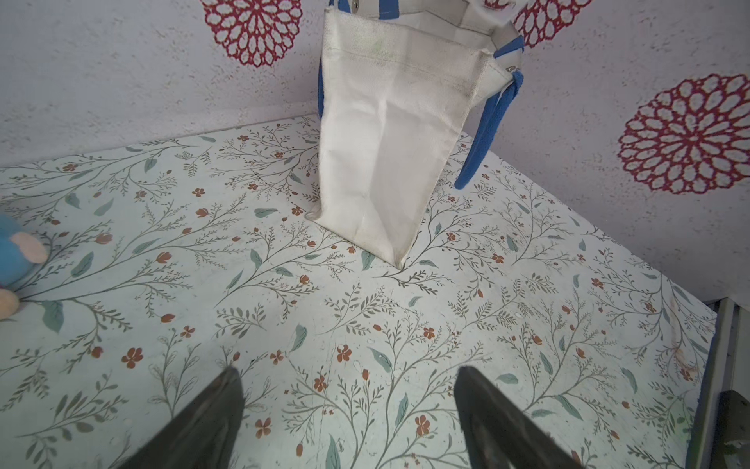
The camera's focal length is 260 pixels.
Determine how far the end effector tips are from the canvas bag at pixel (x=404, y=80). Roughly is fine. Write numbers in words. twenty-two centimetres
